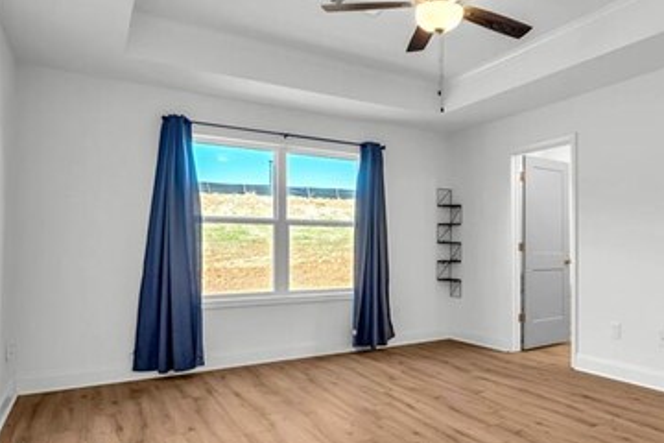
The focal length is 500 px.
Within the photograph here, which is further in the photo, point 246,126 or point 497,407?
point 246,126

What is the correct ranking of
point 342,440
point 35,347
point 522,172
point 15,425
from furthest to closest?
point 522,172 > point 35,347 > point 15,425 > point 342,440

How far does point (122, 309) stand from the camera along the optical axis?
14.5ft

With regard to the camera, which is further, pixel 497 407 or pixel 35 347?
pixel 35 347

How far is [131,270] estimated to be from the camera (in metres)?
4.45

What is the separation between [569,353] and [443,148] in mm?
2663

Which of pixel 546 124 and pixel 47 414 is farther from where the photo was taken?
pixel 546 124

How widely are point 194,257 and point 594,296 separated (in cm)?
337

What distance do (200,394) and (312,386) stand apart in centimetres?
80

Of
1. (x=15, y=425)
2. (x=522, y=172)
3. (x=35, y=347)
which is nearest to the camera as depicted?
(x=15, y=425)

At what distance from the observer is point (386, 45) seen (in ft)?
13.3

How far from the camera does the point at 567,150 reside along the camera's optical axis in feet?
18.1

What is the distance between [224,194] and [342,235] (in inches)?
47.1

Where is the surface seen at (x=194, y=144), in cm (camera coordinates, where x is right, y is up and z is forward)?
(-113, 66, 475)

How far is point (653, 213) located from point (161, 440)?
361 cm

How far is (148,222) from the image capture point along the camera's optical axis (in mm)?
4483

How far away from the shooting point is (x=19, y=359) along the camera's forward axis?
4103mm

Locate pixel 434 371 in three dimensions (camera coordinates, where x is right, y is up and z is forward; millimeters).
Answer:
(895, -1297, 4192)

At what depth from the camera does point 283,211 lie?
4.99 meters

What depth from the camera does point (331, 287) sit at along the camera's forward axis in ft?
16.9

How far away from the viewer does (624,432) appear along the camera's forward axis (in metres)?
2.55

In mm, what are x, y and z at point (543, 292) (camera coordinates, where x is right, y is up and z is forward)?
(2284, -765, 5063)

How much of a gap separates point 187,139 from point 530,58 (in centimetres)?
288
